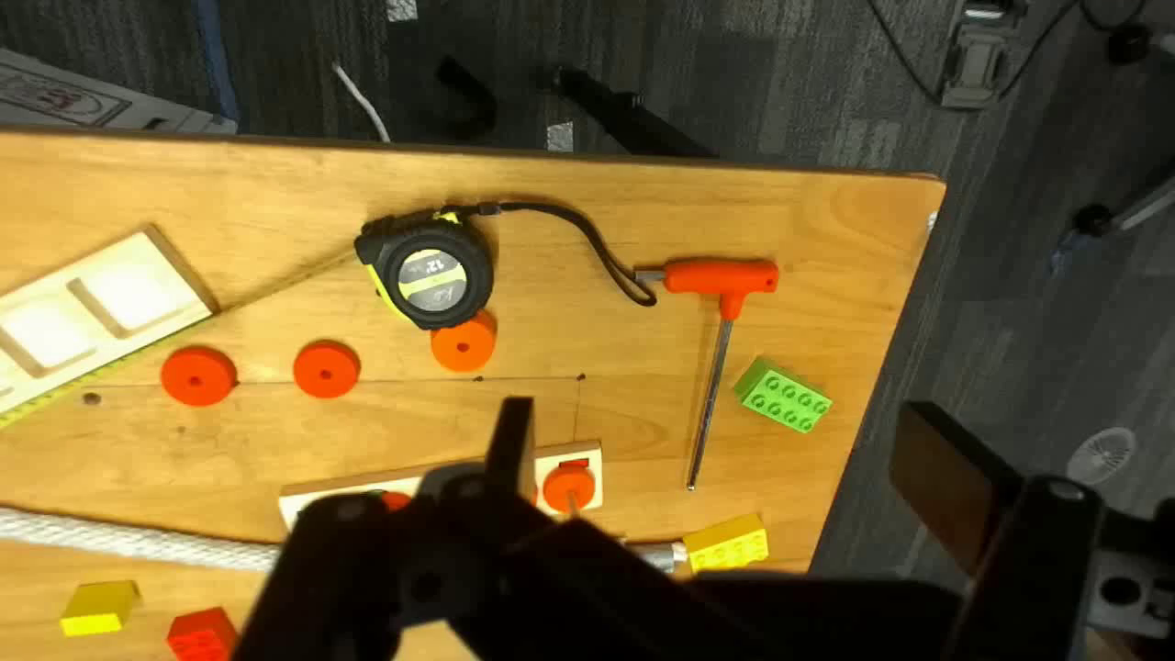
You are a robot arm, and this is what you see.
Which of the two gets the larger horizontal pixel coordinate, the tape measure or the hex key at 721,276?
The hex key.
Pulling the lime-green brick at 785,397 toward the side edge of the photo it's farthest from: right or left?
Left.
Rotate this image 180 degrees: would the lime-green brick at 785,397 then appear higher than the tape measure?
Yes.
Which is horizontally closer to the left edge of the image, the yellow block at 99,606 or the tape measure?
The yellow block.
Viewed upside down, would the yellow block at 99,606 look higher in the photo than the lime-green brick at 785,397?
Yes.
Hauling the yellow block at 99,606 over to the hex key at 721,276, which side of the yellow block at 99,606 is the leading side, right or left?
Right.
